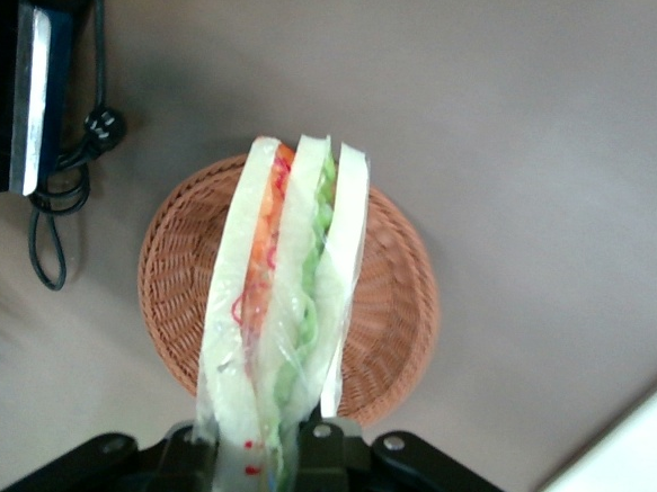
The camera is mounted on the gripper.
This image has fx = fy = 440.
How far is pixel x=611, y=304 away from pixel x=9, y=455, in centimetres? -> approximately 78.9 cm
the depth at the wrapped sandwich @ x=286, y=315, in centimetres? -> approximately 12.7 cm
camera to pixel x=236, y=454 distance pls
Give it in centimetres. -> approximately 11.0 cm
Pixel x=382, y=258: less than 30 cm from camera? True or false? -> false
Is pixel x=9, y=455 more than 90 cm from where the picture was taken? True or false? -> false
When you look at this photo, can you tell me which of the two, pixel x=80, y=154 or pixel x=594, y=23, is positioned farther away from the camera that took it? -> pixel x=80, y=154
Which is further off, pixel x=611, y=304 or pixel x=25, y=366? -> pixel x=25, y=366
